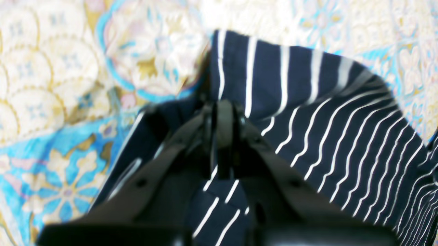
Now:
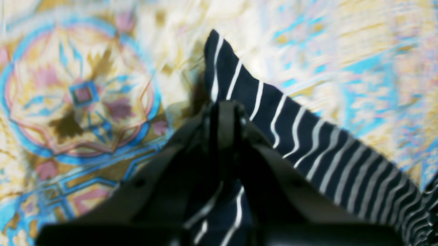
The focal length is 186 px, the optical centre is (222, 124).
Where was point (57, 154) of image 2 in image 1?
[137, 89]
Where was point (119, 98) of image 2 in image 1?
[185, 52]
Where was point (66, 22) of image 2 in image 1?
out of view
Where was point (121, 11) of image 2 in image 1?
out of view
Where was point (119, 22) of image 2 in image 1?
out of view
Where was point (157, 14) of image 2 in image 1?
out of view
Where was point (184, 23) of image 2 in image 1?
[235, 2]
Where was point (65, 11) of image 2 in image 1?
out of view
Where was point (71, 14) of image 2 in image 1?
out of view
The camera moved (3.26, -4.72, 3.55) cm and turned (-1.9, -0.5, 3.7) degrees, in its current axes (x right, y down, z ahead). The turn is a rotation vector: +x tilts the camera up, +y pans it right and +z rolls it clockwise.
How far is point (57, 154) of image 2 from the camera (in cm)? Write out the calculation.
Match in image 1: (137, 89)
Lens distortion: small
Corrected for the turn = (137, 89) rotated by (1.9, 0.5, -3.7) degrees = (136, 88)
Shift in x = 136 − 57 = 79 px
Pixels from centre = 136 − 222 = -86 px
Depth = (focal length × move right − pixels from centre × move ahead) / shift = (186 × 3.26 − (-86) × 3.55) / 79 = (606.36 − (-305.3)) / 79 = 911.66 / 79 = 11.5 cm
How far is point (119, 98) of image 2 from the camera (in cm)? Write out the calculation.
Match in image 1: (185, 52)
Lens distortion: small
Corrected for the turn = (185, 52) rotated by (1.9, 0.5, -3.7) degrees = (181, 47)
Shift in x = 181 − 119 = 62 px
Pixels from centre = 181 − 222 = -41 px
Depth = (focal length × move right − pixels from centre × move ahead) / shift = (186 × 3.26 − (-41) × 3.55) / 62 = (606.36 − (-145.55)) / 62 = 751.91 / 62 = 12.1 cm
